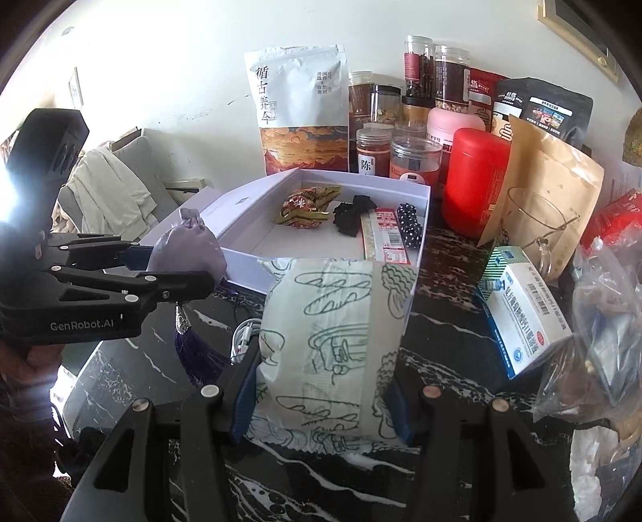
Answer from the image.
Roughly how far is point (341, 100) from the black marble-look tabletop at (441, 353) in the actual scene (inches)? A rough figure will do. about 15 inches
Does the black marble-look tabletop at (441, 353) sit beyond the 4 inches mark from the camera? yes
Could you estimate how much farther point (220, 321) is from the camera than point (151, 279) (inches)? A rough figure will do. about 6 inches
Tell me the distance between the camera and point (449, 107). In inches, please. A rough figure will do. about 11 inches
Camera distance of the blue-and-white medicine carton at (526, 313) (inches)? A rough figure will do. about 6 inches
Which is nearer in depth, point (165, 248) or point (361, 210)? point (165, 248)
